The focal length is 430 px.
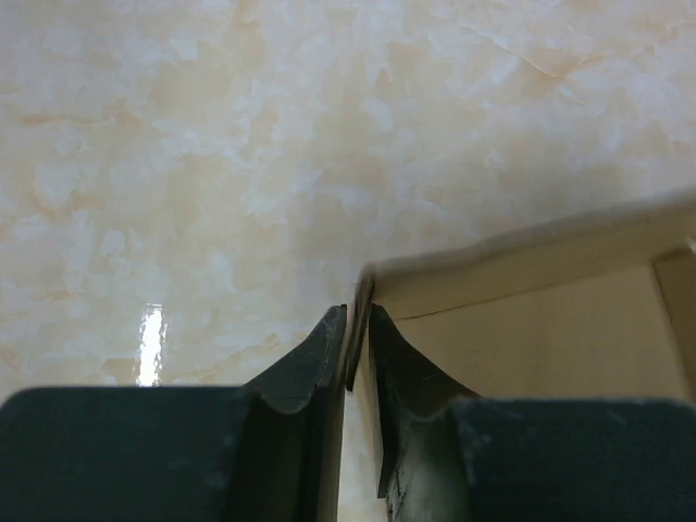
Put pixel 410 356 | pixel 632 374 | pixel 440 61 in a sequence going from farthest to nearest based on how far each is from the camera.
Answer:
1. pixel 440 61
2. pixel 632 374
3. pixel 410 356

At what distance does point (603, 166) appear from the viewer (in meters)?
0.269

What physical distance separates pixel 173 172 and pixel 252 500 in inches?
9.79

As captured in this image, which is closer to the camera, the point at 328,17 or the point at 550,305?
the point at 550,305

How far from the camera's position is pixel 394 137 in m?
0.266

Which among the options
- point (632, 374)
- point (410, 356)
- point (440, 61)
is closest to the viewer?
point (410, 356)

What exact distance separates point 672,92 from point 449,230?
0.177 metres

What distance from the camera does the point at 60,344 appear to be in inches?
9.63

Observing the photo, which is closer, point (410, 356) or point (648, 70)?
point (410, 356)

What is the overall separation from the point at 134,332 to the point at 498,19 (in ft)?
0.994

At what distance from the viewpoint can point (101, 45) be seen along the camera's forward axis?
10.46 inches

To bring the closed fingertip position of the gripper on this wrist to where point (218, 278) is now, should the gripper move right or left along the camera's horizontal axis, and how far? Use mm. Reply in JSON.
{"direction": "left", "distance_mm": 81}

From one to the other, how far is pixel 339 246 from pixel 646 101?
0.730ft

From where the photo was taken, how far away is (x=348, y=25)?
0.897 feet

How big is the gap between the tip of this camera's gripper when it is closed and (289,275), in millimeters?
112

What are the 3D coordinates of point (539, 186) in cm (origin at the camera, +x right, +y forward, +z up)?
(11.7, 26.6, 4.7)

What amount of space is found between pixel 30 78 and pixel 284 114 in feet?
0.522

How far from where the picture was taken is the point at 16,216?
0.252 m

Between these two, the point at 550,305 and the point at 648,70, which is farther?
the point at 648,70

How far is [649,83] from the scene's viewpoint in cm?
27.7

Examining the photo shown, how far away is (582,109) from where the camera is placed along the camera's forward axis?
273 mm

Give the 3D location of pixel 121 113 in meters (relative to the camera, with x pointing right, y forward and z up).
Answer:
(-0.144, 0.261, 0.092)

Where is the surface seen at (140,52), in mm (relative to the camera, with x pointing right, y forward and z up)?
(-135, 266, 132)

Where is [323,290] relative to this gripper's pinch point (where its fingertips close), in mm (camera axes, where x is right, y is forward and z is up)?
(-19, 105, 2)

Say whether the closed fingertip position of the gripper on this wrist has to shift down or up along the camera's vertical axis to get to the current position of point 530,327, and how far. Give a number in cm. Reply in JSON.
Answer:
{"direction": "down", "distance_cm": 2.0}

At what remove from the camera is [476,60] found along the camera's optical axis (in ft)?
0.898

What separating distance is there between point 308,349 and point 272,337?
0.504 ft
